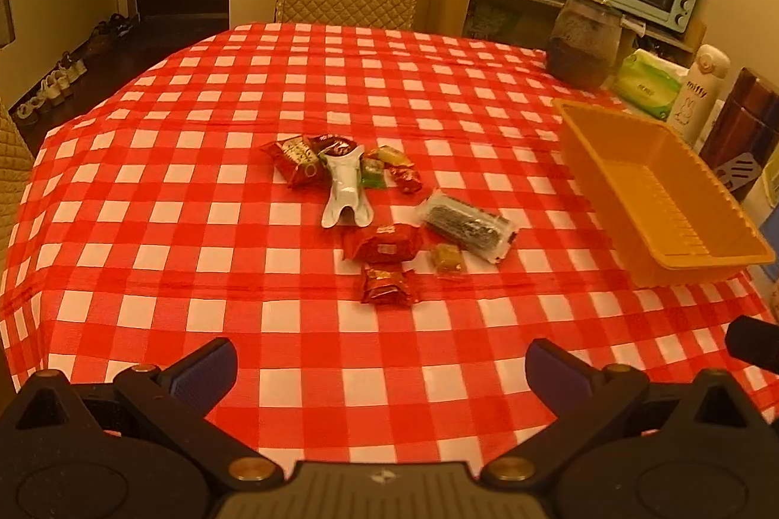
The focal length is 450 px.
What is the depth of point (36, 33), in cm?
163.3
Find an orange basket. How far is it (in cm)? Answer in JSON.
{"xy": [676, 226], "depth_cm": 46.3}
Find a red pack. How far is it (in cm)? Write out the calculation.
Location: (398, 242)
Edges: (343, 249), (422, 240)
Apparent span = √((422 - 343)² + (249 - 240)²) = 80 px
Actual span ≈ 6.4 cm
Depth = focal length · actual span / apparent span = 450 · 6.4 / 80 = 36.0 cm
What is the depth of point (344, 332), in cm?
30.9
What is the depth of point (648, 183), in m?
0.520
